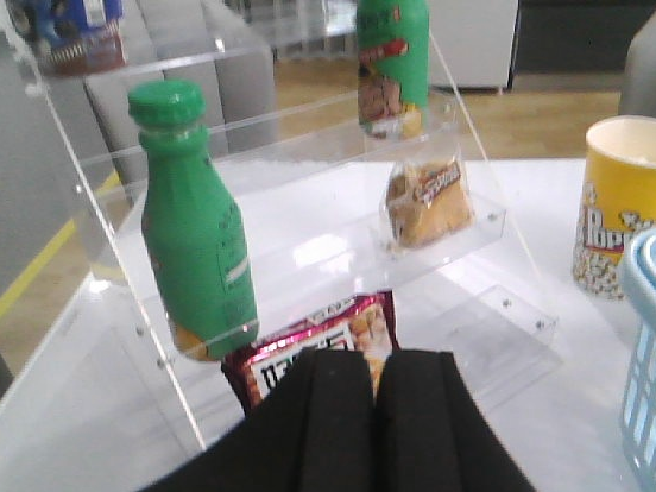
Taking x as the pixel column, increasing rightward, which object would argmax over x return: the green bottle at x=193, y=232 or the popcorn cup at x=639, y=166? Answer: the popcorn cup
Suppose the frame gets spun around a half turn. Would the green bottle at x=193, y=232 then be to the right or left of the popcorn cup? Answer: right
